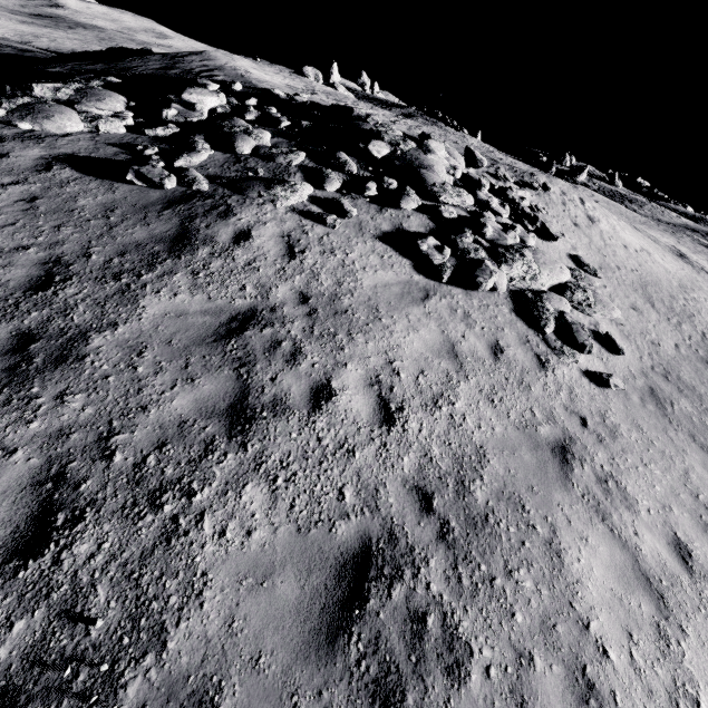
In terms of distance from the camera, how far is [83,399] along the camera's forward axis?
4.44 m

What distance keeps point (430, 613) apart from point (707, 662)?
348 centimetres

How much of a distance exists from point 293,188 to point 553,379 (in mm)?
7479

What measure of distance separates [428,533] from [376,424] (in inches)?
62.7

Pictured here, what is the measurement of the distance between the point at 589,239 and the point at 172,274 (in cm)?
1468

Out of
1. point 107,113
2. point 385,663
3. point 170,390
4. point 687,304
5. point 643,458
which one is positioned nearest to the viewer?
point 385,663

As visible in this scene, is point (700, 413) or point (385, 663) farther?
point (700, 413)

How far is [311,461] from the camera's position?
459 cm

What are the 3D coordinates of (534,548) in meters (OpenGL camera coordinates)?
(2.30, -2.47, -4.54)

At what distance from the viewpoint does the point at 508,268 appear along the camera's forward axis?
919cm

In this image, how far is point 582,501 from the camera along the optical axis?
5366 millimetres

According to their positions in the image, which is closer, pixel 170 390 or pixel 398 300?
pixel 170 390

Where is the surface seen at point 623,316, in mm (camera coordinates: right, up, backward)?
(7976, 1121, -10533)

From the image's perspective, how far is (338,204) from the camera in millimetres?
9104

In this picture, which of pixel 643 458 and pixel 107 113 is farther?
pixel 107 113

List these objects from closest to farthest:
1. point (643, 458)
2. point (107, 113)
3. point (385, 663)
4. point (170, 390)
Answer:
point (385, 663)
point (170, 390)
point (643, 458)
point (107, 113)

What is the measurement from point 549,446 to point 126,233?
8691 millimetres

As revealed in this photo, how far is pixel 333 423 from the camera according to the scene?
506 centimetres

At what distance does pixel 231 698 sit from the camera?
9.44ft

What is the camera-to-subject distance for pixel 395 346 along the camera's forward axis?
6.56 meters

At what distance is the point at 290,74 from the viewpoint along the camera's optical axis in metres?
27.9

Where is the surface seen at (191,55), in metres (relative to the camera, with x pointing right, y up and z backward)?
(-8.06, 14.79, -17.64)

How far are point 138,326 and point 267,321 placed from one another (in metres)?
1.94
